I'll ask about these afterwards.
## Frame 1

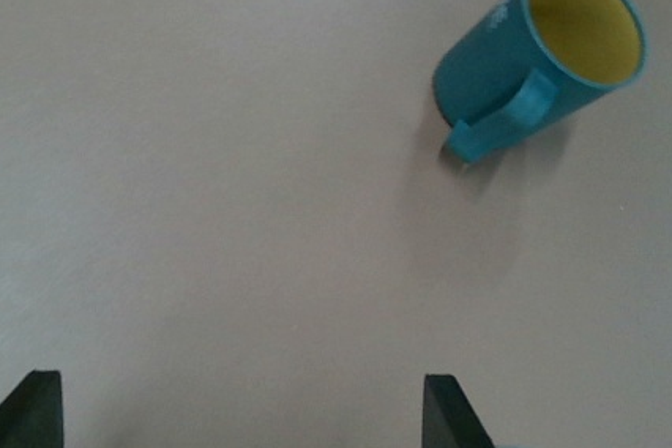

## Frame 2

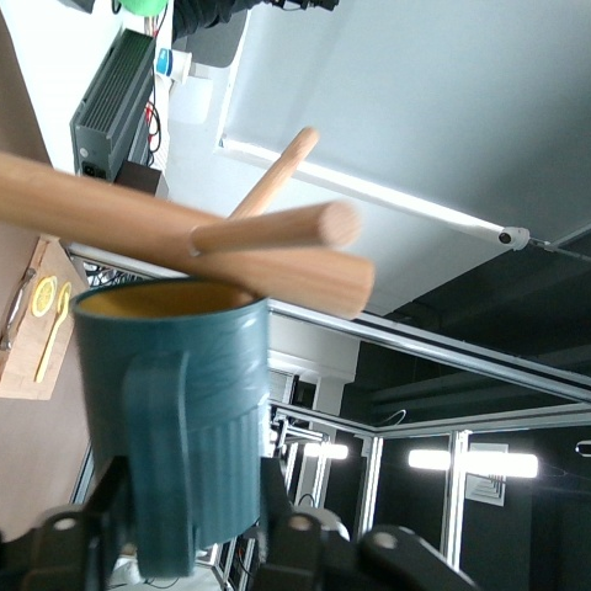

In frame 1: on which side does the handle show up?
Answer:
Right
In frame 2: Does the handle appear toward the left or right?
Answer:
Left
